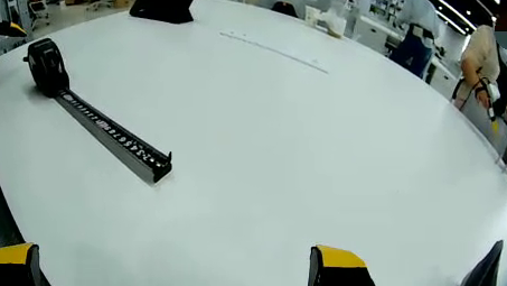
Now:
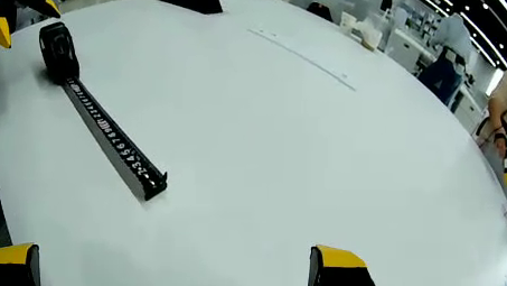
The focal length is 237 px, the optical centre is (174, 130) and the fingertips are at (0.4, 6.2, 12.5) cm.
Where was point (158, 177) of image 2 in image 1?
[163, 159]
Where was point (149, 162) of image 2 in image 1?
[152, 148]
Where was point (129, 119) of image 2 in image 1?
[124, 117]
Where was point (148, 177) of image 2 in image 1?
[153, 161]
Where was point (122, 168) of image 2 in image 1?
[126, 157]
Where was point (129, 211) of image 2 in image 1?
[136, 195]
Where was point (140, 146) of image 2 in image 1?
[139, 138]
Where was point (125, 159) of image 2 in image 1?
[129, 149]
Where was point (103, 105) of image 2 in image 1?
[98, 109]
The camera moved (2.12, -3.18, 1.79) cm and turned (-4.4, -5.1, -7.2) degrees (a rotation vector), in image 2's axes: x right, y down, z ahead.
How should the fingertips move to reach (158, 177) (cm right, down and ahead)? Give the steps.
In image 1: (163, 159)
Lens distortion: small
With the camera's turn undone = (163, 159) rotated by (4.4, 5.1, 7.2) degrees = (182, 140)
Parallax in y = 140 - 177 = -37 px
Pixels from centre = 140 - 130 = 10 px
Depth = (focal length · move down - pixels from centre · move ahead) / parallax = (237 · (-3.18) - 10 · 1.79) / (-37) = (-753.66 - 17.9) / (-37) = -771.56 / (-37) = 20.9 cm
Right of the camera = (x - centre x) · depth / focal length = (158 - 174) · 20.9 / 237 = -1.4 cm
Down from the camera = (y - centre y) · depth / focal length = (177 - 130) · 20.9 / 237 = 4.1 cm
From the fingertips = (right, down, depth) - fingertips = (-1.4, 4.1, 20.9) - (0.4, 6.2, 12.5) = (-1.8, -2.1, 8.4) cm
If I closed now, would that point be between the fingertips? no
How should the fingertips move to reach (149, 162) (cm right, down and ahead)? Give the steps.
In image 1: (152, 148)
Lens distortion: small
With the camera's turn undone = (152, 148) rotated by (4.4, 5.1, 7.2) degrees = (172, 128)
Parallax in y = 128 - 162 = -34 px
Pixels from centre = 128 - 130 = -2 px
Depth = (focal length · move down - pixels from centre · move ahead) / parallax = (237 · (-3.18) - (-2) · 1.79) / (-34) = (-753.66 - (-3.58)) / (-34) = -750.08 / (-34) = 22.1 cm
Right of the camera = (x - centre x) · depth / focal length = (149 - 174) · 22.1 / 237 = -2.3 cm
Down from the camera = (y - centre y) · depth / focal length = (162 - 130) · 22.1 / 237 = 3.0 cm
From the fingertips = (right, down, depth) - fingertips = (-2.3, 3.0, 22.1) - (0.4, 6.2, 12.5) = (-2.7, -3.2, 9.6) cm
If I closed now, would that point be between the fingertips? no
